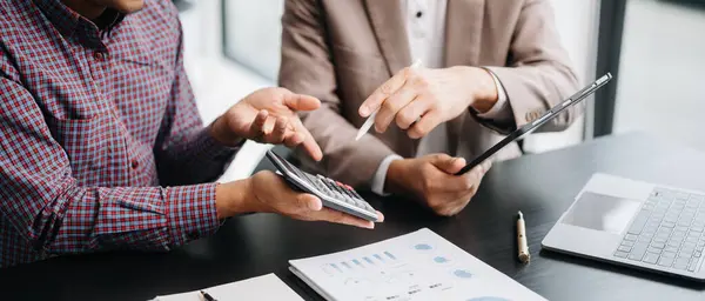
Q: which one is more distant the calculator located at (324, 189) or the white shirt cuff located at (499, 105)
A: the white shirt cuff
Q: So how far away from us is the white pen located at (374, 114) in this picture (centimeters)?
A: 153.6 cm
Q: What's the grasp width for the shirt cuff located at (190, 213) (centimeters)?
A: 6.4 cm
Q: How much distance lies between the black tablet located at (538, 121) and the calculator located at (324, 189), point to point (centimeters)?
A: 28.3 cm
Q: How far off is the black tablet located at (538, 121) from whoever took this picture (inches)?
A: 59.8 in
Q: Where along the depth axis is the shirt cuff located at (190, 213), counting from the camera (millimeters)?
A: 1491 mm
